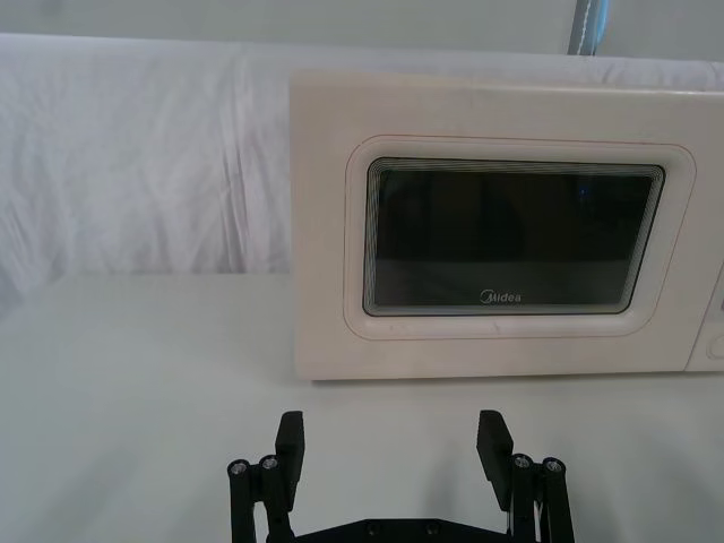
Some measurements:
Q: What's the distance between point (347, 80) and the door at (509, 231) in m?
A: 0.163m
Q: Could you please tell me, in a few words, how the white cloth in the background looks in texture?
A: Wrinkled, with soft folds
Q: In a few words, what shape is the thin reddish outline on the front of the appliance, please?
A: Rounded rectangle
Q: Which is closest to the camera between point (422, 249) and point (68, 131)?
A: point (422, 249)
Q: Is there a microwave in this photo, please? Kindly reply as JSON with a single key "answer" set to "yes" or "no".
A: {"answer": "yes"}
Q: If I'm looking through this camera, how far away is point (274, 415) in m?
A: 0.366m
